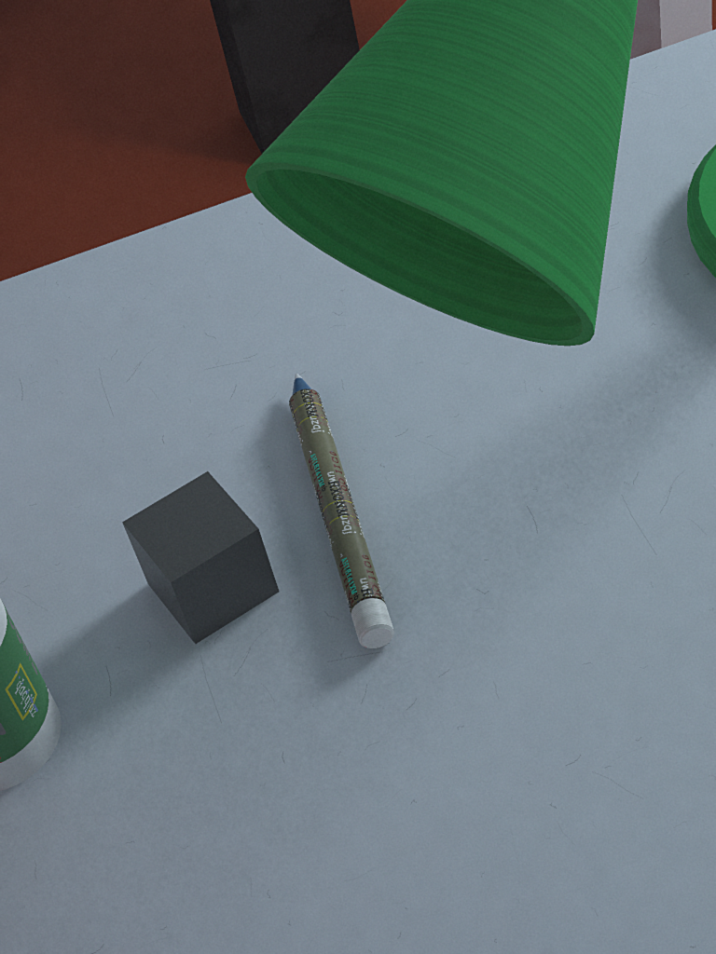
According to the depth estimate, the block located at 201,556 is 60 cm from the camera.
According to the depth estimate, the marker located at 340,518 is 63 cm from the camera.
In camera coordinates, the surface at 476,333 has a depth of 70 cm.
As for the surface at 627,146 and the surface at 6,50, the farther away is the surface at 6,50.
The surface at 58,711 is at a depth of 61 cm.
